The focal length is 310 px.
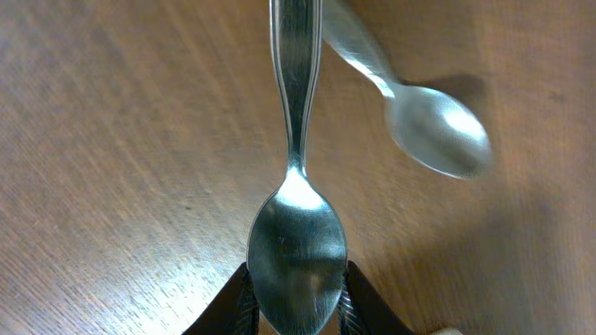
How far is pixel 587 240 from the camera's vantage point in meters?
0.166

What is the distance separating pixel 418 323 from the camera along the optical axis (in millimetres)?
178

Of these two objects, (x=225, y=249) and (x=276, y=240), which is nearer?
(x=276, y=240)

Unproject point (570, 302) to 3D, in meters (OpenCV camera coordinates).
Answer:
(0.166, 0.082, 0.183)

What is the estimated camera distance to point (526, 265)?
169mm

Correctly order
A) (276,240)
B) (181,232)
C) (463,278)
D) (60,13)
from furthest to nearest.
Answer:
1. (463,278)
2. (181,232)
3. (60,13)
4. (276,240)

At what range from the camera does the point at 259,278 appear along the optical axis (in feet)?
0.271

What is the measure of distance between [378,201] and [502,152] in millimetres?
62

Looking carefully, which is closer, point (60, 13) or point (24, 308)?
point (60, 13)

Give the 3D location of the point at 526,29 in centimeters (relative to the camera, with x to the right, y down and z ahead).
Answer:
(9.2, -5.6, 12.2)

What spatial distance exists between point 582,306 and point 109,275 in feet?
0.886

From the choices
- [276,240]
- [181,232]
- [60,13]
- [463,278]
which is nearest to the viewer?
[276,240]

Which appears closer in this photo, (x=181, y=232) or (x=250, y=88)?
(x=250, y=88)

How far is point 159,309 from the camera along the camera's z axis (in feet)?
0.518

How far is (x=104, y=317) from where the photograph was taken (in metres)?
0.156

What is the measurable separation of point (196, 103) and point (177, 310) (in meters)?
0.109

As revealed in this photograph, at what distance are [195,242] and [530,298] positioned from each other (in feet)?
0.636

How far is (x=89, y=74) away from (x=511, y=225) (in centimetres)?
20.5

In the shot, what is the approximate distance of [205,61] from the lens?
116mm

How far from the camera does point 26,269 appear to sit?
0.467 feet

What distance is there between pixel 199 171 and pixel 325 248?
0.073 m

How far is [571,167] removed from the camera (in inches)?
5.82

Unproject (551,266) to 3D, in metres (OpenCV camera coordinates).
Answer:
(0.143, 0.056, 0.171)
